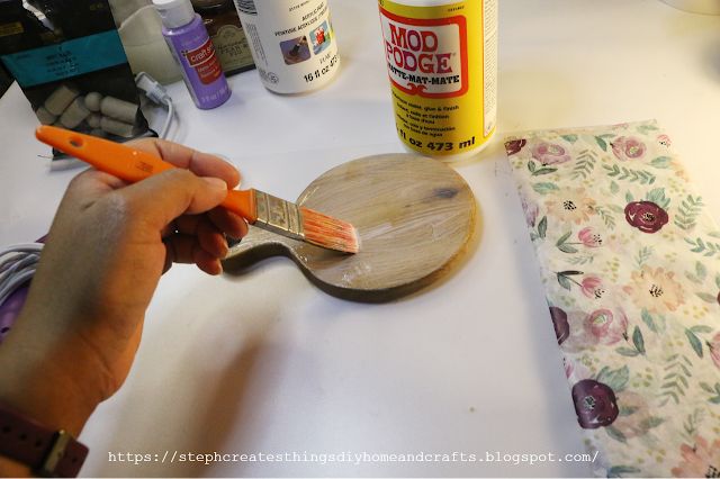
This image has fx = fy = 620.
camera to the orange paintbrush handle @ (129, 163) distance pls
[1] 318 millimetres
[2] 181 millimetres
[1]
depth of the paintbrush @ (235, 199)
[1] 559 millimetres
[2] 352 millimetres
[3] 140 millimetres
[4] 222 millimetres
[2]
Tell me the distance from the camera to pixel (359, 104).
[1] 305 millimetres
[2] 516 millimetres
[2]
Quick one: depth of pixel (15, 164)?
[1] 524 millimetres
[2] 2113 millimetres
[3] 1052 millimetres
[4] 4245 millimetres
[1]
Depth comparison between pixel (101, 126) and pixel (385, 407): which is farther?
[1] pixel (101, 126)
[2] pixel (385, 407)
[1]
The orange paintbrush handle @ (129, 163) to the paintbrush @ (235, 199), how far?
[1] 30 millimetres
[2] 61 millimetres
[3] 126 millimetres
[4] 260 millimetres
[2]
